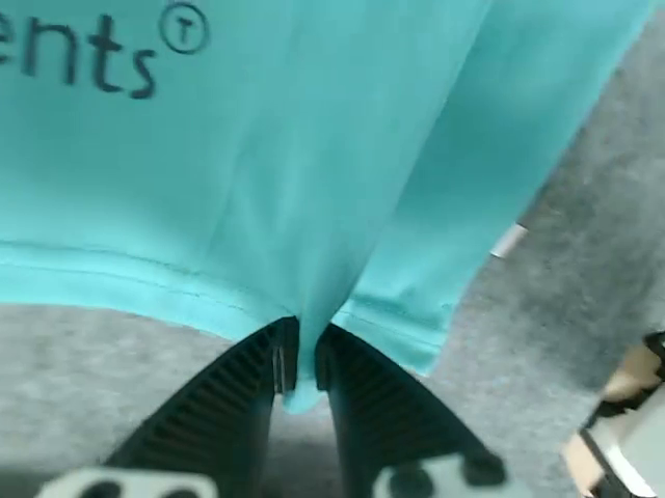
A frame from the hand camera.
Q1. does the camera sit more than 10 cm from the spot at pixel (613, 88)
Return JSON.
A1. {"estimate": true}

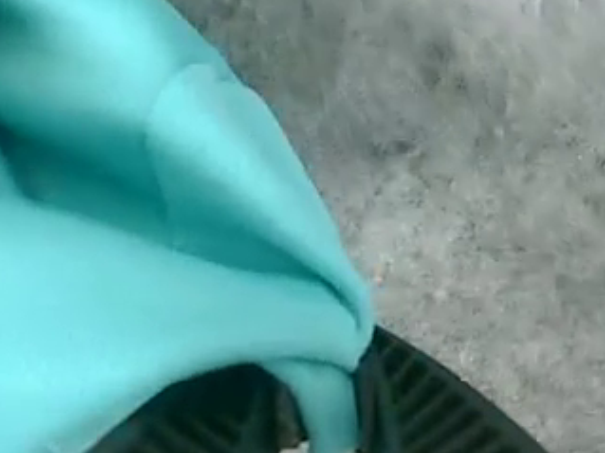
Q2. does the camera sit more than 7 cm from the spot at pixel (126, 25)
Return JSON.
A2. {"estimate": true}

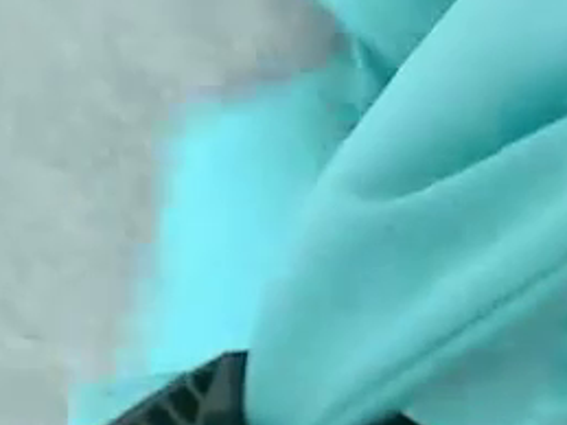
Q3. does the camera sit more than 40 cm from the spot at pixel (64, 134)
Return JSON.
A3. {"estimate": false}

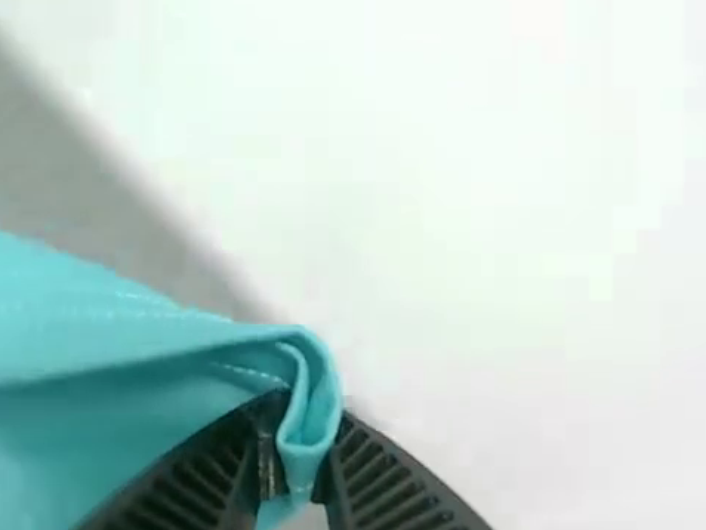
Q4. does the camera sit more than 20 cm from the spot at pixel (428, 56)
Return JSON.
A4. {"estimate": true}

